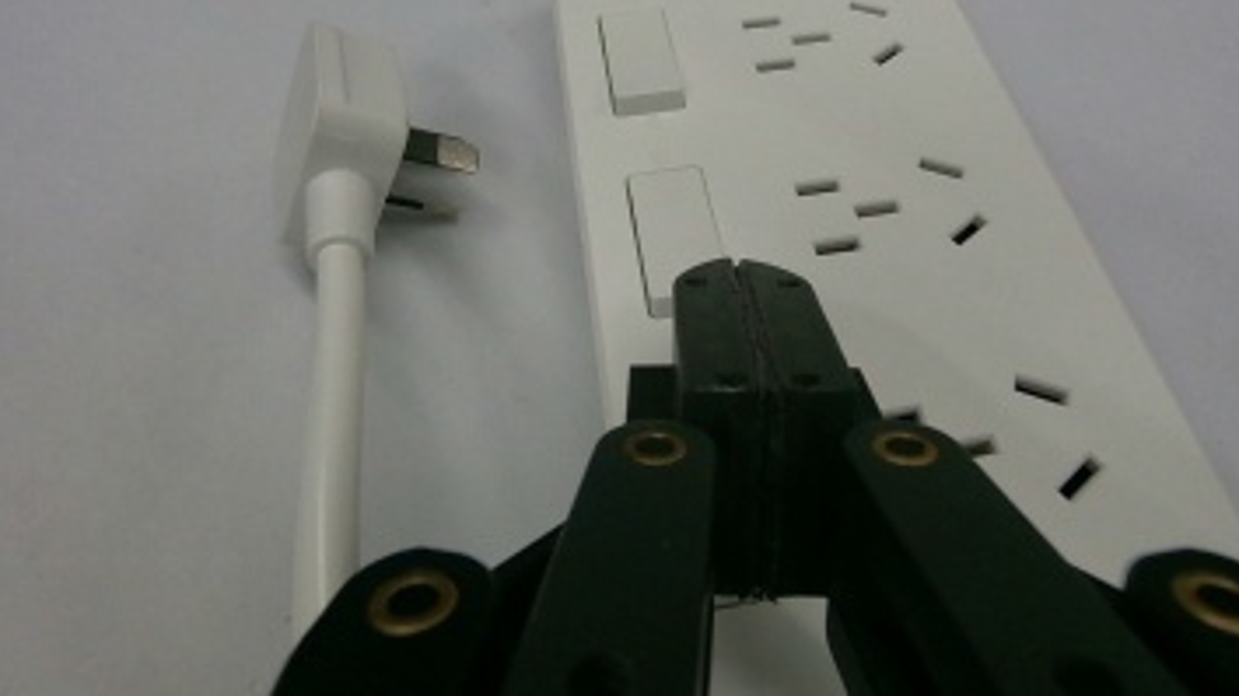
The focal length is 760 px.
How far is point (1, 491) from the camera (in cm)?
13.2
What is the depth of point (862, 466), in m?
0.069
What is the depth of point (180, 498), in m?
0.131
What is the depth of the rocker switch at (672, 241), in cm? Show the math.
True span ≈ 1.3 cm
Edges: (640, 247), (716, 234)
Span in pixels = sqrt((716 - 640)^2 + (247 - 234)^2) = 77 px
Distance from the camera = focal length * true span / span in pixels = 760 * 1.3 / 77 = 12.8 cm
